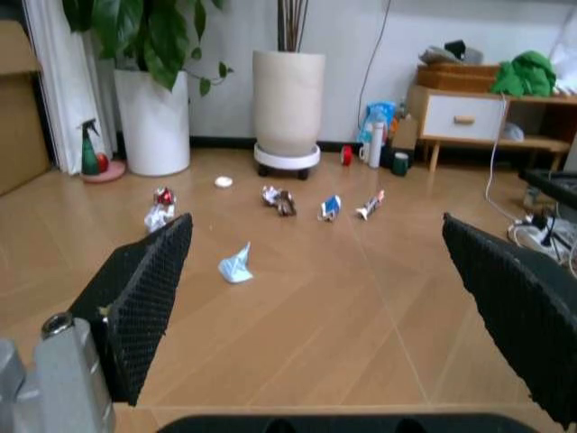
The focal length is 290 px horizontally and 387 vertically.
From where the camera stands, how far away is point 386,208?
1.449m

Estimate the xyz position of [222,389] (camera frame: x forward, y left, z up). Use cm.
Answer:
(66.1, 14.5, -29.4)

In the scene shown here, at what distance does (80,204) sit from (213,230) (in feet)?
2.166

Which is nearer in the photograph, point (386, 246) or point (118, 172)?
point (386, 246)

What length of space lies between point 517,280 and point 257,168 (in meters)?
1.763

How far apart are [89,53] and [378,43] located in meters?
1.737

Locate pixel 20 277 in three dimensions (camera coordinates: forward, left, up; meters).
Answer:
(0.917, 0.849, -0.143)

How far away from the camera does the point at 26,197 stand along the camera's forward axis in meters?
1.361

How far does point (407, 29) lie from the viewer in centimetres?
194.1

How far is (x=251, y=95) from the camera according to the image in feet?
6.636

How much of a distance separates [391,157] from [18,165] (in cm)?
206.9

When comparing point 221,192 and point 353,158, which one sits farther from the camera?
point 353,158

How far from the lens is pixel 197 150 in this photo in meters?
2.047

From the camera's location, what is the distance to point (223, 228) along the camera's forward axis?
1223 mm

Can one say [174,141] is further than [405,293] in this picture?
Yes

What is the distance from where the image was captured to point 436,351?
775 mm

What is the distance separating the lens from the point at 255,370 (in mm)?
701
